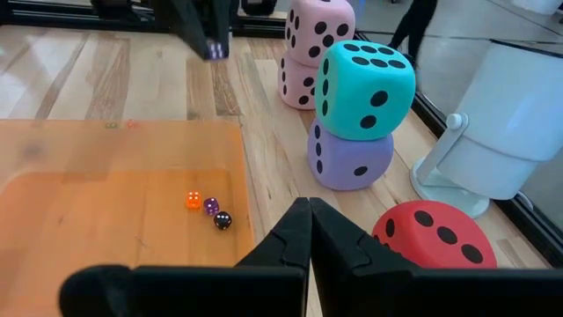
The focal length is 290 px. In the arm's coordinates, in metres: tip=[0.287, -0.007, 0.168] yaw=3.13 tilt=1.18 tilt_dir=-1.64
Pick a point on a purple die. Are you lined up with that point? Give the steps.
Purple die: at (348, 160)
Where the gripper would land if lowered straight down: below the image
Gap right in the image ≈ 0.083 m
Gap up in the image ≈ 0.169 m
Image right, in the arm's axes = (cos(yaw), sin(yaw)) = (cos(3.13), sin(3.13)) = (-1.000, 0.012)
Image up, in the arm's axes = (-sin(yaw), cos(yaw)) = (-0.012, -1.000)
Move = gap right · image right + gap up · image up = 0.083 · (-1.000, 0.012) + 0.169 · (-0.012, -1.000) = (-0.085, -0.168) m
Goal = tip + move = (0.287, -0.007) + (-0.085, -0.168) = (0.202, -0.175) m
Distance to move = √((-0.085)² + (-0.168)²) = 0.188 m
Lined up (within 0.02 m)? 0.188 ≥ 0.02, so no
